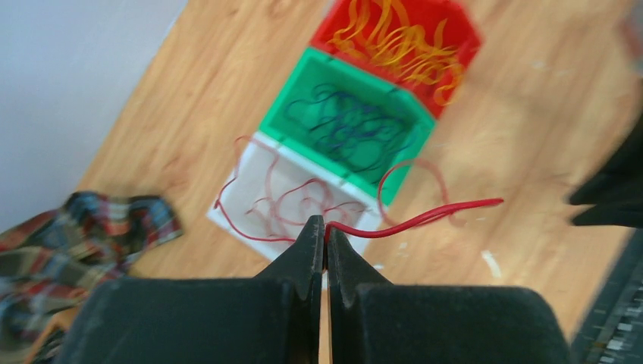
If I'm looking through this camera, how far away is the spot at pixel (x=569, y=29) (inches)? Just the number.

16.4

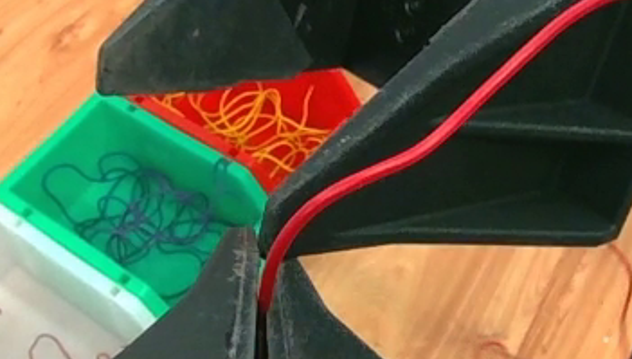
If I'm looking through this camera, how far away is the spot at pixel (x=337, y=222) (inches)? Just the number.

5.3

